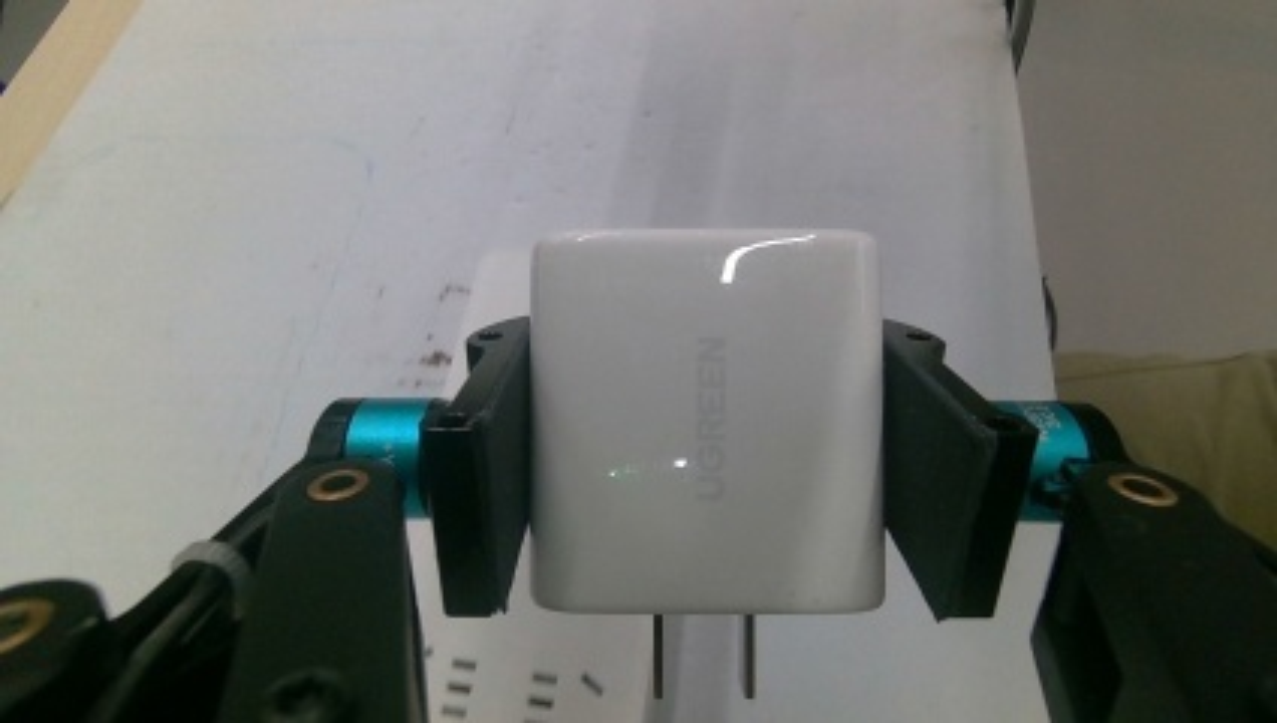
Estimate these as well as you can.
Planning a pinch grasp on the white UGREEN charger: how wide is it, in centimetres?
=> 4.6
